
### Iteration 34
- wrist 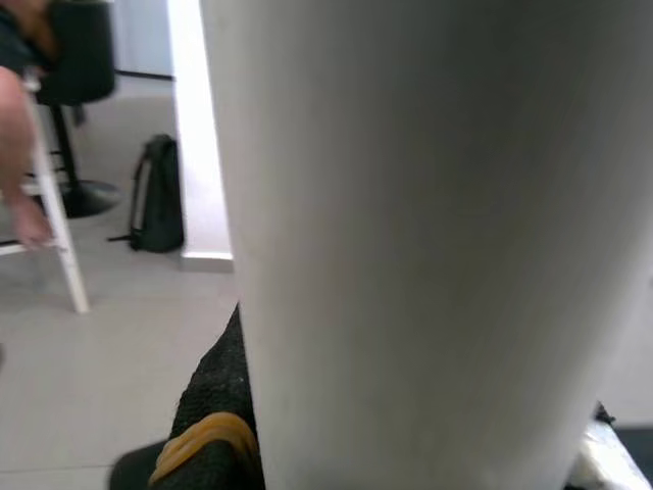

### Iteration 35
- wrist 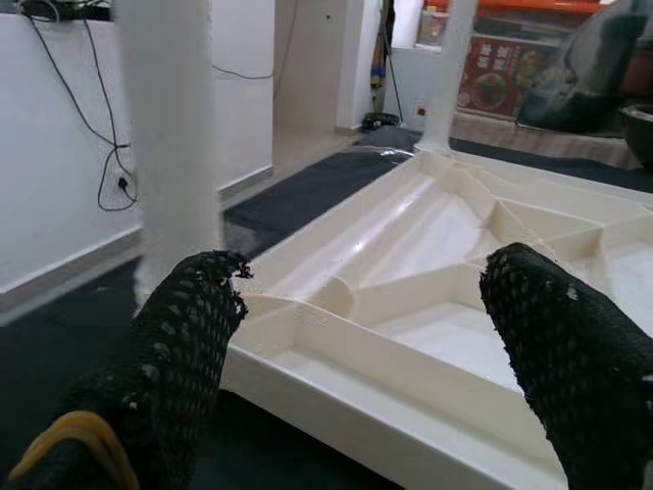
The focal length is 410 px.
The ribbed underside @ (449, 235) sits 15.2 inches from the camera.
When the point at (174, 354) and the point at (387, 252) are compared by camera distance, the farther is the point at (387, 252).
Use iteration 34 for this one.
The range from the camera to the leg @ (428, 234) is 2.1 inches.
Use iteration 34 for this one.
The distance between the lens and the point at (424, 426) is 2.3 inches.
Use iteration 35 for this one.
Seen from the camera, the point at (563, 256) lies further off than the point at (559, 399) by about 11.1 inches.
